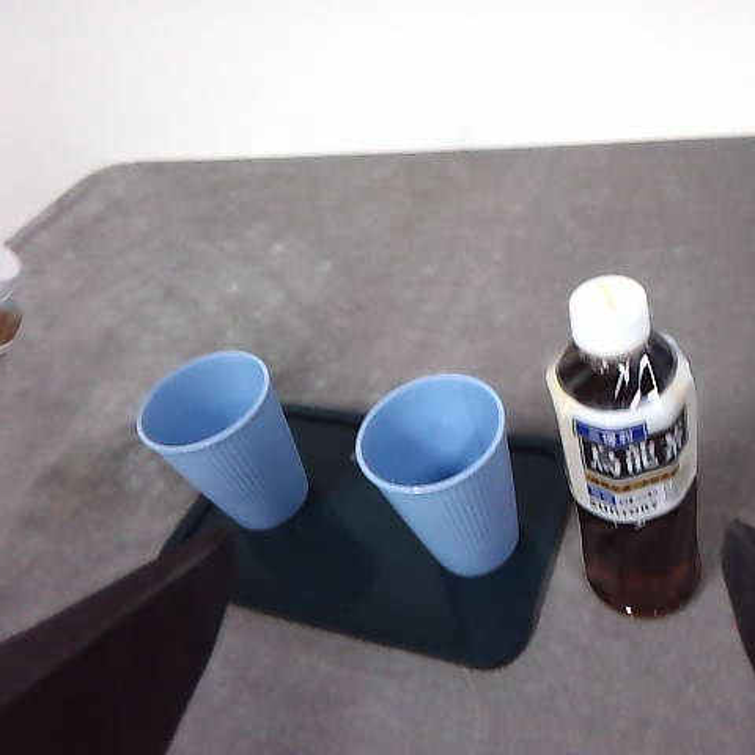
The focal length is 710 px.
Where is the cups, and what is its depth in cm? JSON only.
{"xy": [228, 436], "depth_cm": 41.4}
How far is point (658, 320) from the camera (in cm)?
55.9
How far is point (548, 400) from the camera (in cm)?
52.5
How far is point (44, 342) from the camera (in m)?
0.712
